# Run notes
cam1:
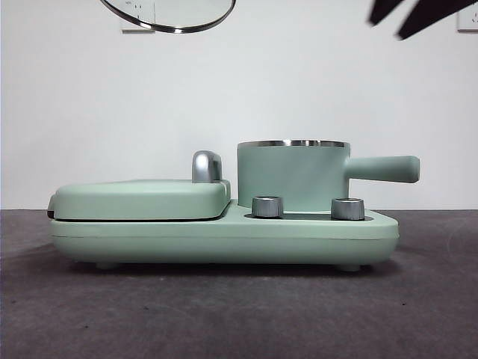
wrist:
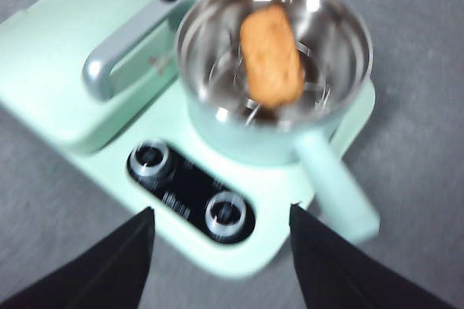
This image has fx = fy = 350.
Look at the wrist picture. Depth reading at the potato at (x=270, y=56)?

10.9 inches from the camera.

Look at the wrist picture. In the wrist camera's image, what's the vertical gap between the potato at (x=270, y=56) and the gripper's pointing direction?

That's 1.1 inches up, gripper frame.

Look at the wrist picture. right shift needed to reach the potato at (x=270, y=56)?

yes

